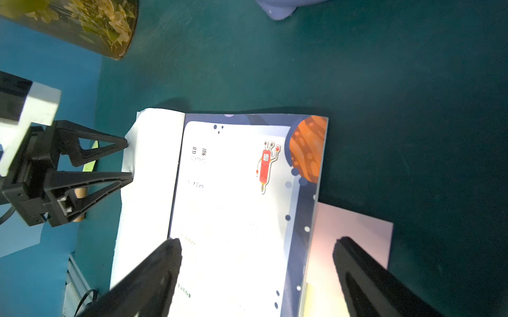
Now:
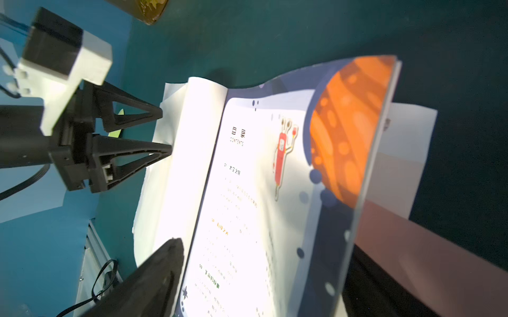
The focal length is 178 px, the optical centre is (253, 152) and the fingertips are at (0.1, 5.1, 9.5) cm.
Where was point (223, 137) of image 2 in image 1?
[185, 157]
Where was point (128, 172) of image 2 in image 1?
[88, 202]
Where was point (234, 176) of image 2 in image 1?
[198, 189]
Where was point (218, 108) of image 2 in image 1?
[179, 132]
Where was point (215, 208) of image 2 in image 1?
[183, 222]
